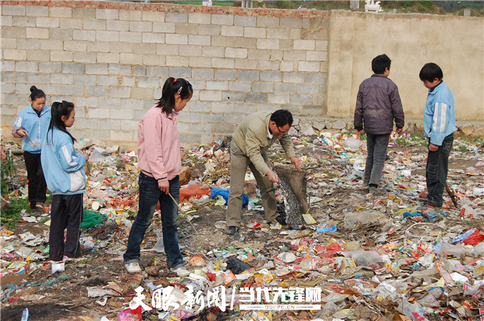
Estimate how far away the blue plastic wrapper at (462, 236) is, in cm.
451.6
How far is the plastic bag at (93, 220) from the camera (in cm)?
567.2
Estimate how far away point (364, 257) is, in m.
4.211
